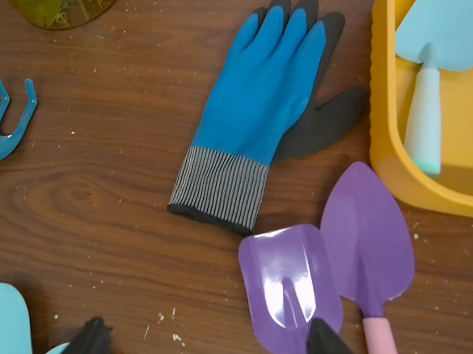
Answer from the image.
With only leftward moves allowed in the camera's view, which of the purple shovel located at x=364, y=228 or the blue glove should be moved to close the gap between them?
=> the purple shovel
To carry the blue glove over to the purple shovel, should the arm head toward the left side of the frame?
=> no
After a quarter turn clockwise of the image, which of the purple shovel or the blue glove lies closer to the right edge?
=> the blue glove
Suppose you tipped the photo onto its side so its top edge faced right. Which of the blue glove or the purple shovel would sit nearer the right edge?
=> the blue glove
